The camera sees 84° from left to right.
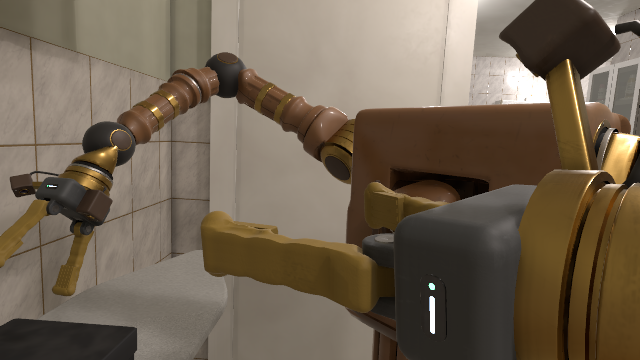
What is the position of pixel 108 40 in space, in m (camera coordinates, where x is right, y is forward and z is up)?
(-0.653, 1.107, 0.431)

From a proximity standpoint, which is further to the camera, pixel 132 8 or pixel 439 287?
pixel 132 8

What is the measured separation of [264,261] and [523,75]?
577.5cm

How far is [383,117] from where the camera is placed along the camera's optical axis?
532 mm

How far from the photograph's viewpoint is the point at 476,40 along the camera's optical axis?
4.20 metres

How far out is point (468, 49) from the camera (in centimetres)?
139.9

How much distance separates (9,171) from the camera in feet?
2.60

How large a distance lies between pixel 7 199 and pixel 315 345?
4.086ft

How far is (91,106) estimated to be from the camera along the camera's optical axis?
1045 millimetres

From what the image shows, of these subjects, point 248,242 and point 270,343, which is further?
point 270,343

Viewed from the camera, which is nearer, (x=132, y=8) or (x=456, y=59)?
(x=132, y=8)

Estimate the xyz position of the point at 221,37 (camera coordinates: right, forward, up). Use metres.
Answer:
(-0.396, 1.441, 0.573)

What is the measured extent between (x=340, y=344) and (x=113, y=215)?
3.471ft

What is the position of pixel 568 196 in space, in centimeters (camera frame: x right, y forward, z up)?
(6.6, 9.5, -0.4)

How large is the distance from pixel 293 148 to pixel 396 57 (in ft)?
1.80

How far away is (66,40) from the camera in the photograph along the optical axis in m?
0.94

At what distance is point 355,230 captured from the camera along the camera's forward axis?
1.923ft

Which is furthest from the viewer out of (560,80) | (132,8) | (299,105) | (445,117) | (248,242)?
(132,8)

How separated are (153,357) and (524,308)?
745mm

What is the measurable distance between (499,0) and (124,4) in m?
2.97

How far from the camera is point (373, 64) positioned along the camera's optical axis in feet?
4.69

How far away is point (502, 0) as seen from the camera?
9.848ft

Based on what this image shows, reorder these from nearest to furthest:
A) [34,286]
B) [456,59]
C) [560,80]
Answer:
[560,80] → [34,286] → [456,59]
